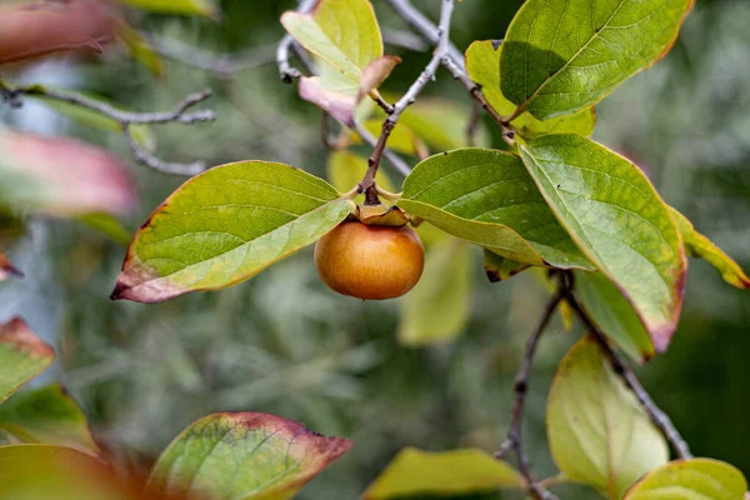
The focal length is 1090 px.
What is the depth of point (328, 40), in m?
0.440
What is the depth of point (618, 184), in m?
0.390
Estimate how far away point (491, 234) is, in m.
0.384
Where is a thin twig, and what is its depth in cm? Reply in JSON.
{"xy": [633, 383], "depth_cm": 51.4}
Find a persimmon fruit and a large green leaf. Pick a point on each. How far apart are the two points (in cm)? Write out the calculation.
Persimmon fruit: at (370, 260), depth ≈ 40.2 cm
Large green leaf: at (228, 229), depth ≈ 38.8 cm
Difference across the image ≈ 5.2 cm
Depth difference = 40.2 - 38.8 = 1.4 cm
Distance = √(difference across the image² + depth difference²) = √(5.2² + 1.4²) = 5.4 cm
